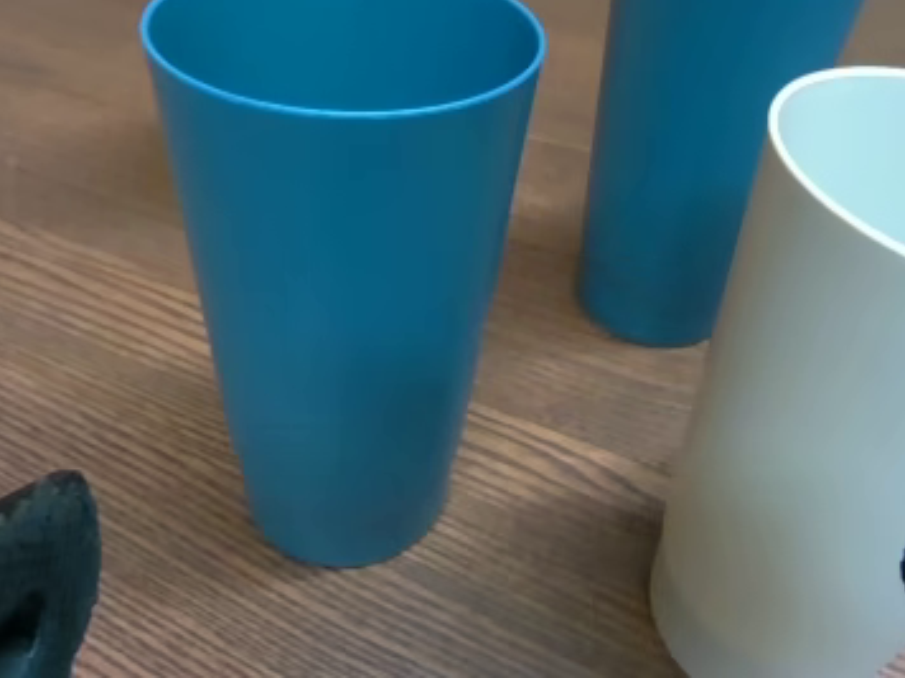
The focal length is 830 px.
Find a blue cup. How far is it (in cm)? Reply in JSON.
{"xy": [347, 64], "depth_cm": 23.6}
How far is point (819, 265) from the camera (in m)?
0.15
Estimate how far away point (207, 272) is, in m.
0.19
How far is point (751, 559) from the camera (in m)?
0.20
